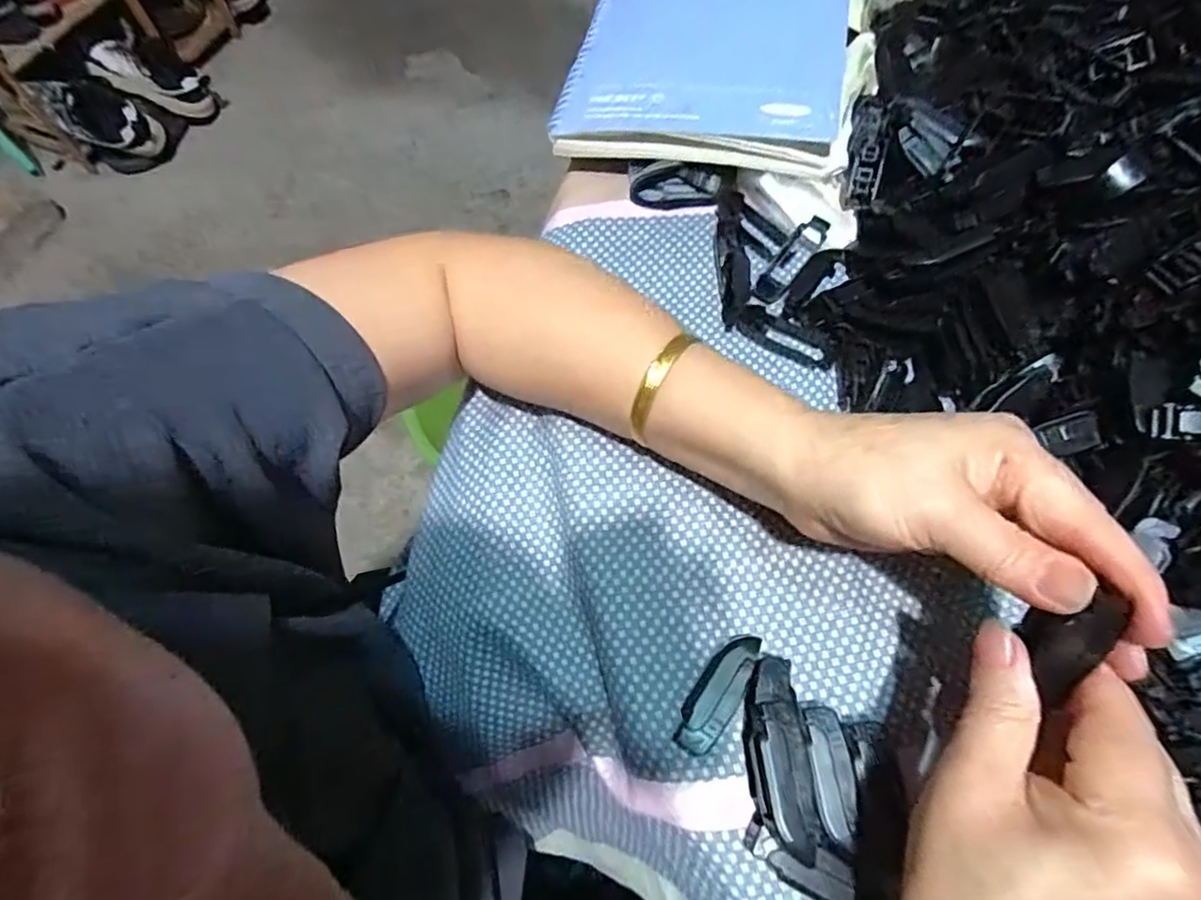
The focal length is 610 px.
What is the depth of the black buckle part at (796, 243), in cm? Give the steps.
Edges: (823, 219), (758, 300)
Physical size: about 6.1 cm
Size in the image = sqrt((823 - 758)^2 + (300 - 219)^2) = 104 px
Distance from the camera = focal length * physical size / size in the image = 610 * 6.1 / 104 = 35.8 cm
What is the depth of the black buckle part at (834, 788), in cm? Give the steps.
Edges: (823, 705), (847, 853)
Physical size: about 6.0 cm
Size in the image = sqrt((847 - 823)^2 + (853 - 705)^2) = 150 px
Distance from the camera = focal length * physical size / size in the image = 610 * 6.0 / 150 = 24.4 cm
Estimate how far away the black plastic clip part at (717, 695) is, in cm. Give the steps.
Edges: (755, 636), (683, 751)
Physical size: about 5.7 cm
Size in the image = sqrt((755 - 683)^2 + (751 - 636)^2) = 136 px
Distance from the camera = focal length * physical size / size in the image = 610 * 5.7 / 136 = 25.6 cm
